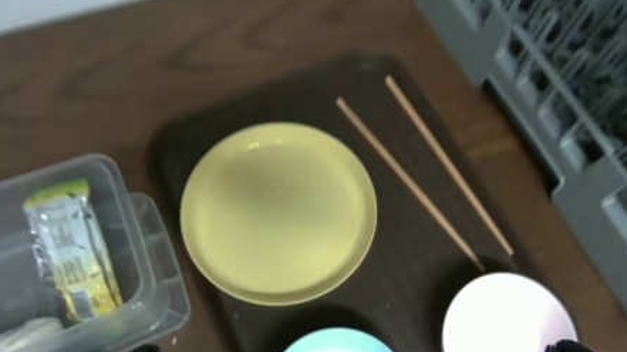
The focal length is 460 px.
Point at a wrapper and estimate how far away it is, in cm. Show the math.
Pixel: (70, 249)
Endpoints: (38, 262), (106, 242)
Apparent span = sqrt((106 - 38)**2 + (262 - 242)**2) = 71 px
Real span ~ 5.6 cm
Depth = focal length * real span / apparent span = 460 * 5.6 / 71 = 36.3 cm
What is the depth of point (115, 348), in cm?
39.6
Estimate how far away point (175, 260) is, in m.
0.424
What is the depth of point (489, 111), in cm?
53.1
